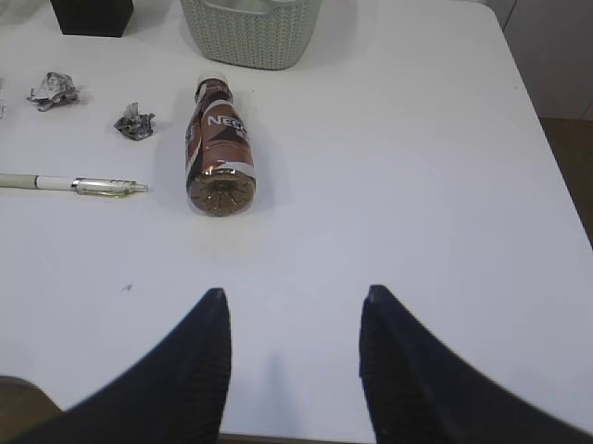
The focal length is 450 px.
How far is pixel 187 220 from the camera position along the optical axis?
0.399 metres

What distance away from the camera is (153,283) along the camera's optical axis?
14.19 inches

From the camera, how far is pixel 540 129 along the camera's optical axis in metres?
0.502

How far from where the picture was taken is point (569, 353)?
0.345 m

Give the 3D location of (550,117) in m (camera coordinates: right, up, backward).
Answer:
(0.909, 0.312, -1.649)

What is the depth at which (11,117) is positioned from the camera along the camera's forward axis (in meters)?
0.465

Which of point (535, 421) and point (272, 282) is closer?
point (535, 421)

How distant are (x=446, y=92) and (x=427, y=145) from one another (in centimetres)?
10.0

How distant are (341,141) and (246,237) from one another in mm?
153

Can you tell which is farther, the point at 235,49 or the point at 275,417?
the point at 235,49

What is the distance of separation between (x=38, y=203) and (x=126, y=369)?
7.00 inches

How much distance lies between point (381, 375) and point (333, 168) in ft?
1.172

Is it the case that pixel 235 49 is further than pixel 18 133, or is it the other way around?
pixel 235 49

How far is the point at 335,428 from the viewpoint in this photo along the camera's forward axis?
304 mm

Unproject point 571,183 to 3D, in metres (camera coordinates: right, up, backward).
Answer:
(0.871, 0.066, -1.462)

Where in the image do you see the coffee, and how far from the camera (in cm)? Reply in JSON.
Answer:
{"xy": [218, 148], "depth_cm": 37.4}

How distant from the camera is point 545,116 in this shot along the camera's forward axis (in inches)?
64.83

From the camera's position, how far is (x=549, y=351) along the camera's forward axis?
13.55 inches
